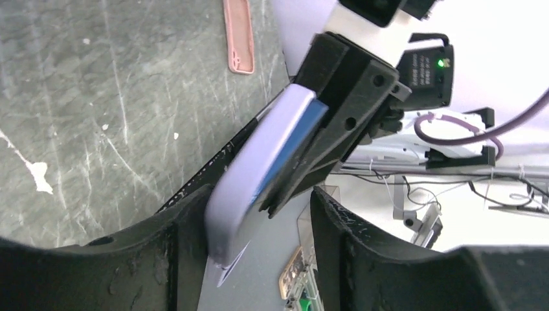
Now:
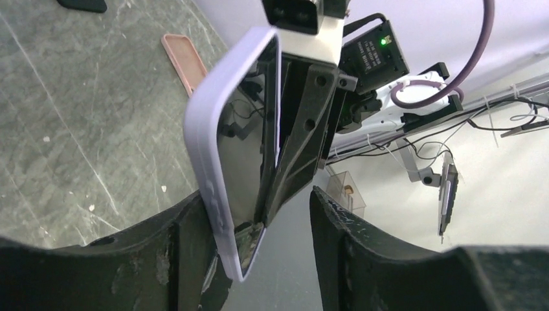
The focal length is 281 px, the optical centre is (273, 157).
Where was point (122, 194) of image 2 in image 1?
[137, 126]
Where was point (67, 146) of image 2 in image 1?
[103, 56]
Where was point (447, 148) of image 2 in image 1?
[436, 200]
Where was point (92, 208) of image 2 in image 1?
[105, 127]
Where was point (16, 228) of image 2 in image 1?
[28, 117]
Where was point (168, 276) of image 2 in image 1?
on the gripper
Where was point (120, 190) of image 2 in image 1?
[136, 120]
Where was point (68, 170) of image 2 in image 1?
[96, 80]
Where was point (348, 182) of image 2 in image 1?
[334, 197]
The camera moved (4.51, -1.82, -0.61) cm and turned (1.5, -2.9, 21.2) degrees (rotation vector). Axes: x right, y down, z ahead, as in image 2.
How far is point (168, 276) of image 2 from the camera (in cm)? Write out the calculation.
In image 1: it moves with the camera, so can't triangulate
Estimated depth ≈ 8.3 cm
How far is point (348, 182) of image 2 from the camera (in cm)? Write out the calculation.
In image 1: (334, 197)
Lens distortion: small
Corrected for the turn = (334, 197) rotated by (-1.5, 2.9, -21.2) degrees = (361, 177)
Disparity in x = 361 - 348 = 13 px
Pixels from centre = 361 - 273 = 88 px
Depth = (focal length * move right - pixels from centre * move ahead) / disparity = (281 * 4.51 - 88 * (-0.61)) / 13 = (1267.31 - (-53.68)) / 13 = 1320.99 / 13 = 101.6 cm
